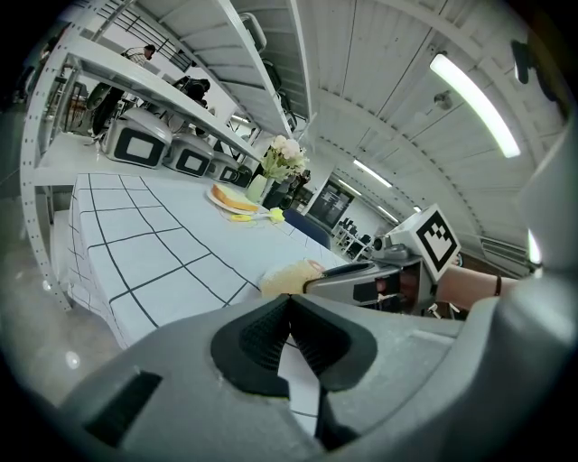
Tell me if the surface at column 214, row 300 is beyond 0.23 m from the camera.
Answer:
No.
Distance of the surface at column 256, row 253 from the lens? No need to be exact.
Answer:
0.26 m, roughly.
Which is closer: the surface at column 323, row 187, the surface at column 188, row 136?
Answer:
Closer: the surface at column 188, row 136
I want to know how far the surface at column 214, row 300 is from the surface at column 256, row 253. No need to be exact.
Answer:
Around 0.14 m.
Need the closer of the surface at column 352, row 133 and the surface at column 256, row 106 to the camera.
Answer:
I'd say the surface at column 256, row 106.
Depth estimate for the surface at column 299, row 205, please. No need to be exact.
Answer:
I'd estimate 4.47 m.
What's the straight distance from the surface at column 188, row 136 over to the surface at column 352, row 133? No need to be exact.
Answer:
Roughly 3.45 m.
